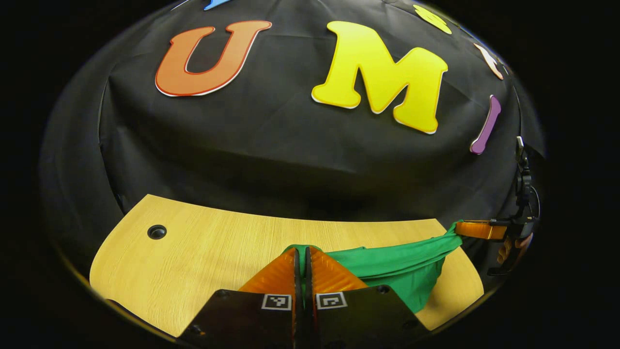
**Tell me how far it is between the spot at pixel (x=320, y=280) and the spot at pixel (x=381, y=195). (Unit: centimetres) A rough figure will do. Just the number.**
45

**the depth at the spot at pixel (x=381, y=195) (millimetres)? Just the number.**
468

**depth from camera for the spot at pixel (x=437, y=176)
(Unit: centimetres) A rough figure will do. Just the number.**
42

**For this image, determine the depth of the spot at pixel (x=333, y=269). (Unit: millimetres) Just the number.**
92

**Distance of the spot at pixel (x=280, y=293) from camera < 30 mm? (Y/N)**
N

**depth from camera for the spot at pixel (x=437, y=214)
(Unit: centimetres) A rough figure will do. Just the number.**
48

